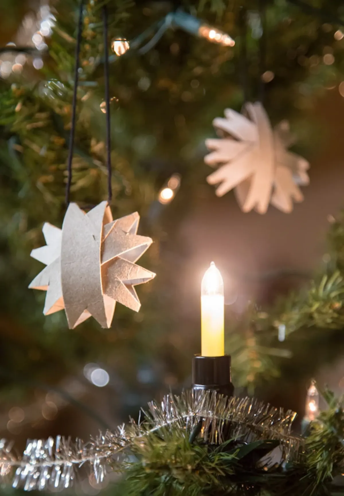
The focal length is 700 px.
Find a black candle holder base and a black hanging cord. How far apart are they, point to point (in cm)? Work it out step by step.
Black candle holder base: pixel (212, 374), depth ≈ 31.1 cm
Black hanging cord: pixel (107, 98), depth ≈ 34.2 cm
Offset in the image plane ≈ 13.8 cm
Depth offset = 34.2 − 31.1 = 3.1 cm
Distance = √(offset in the image plane² + depth offset²) = √(13.8² + 3.1²) = 14.1 cm
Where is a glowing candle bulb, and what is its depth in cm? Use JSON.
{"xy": [212, 313], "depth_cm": 31.9}
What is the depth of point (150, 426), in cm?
31.0
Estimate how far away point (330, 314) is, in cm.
40.2
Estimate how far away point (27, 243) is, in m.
0.45
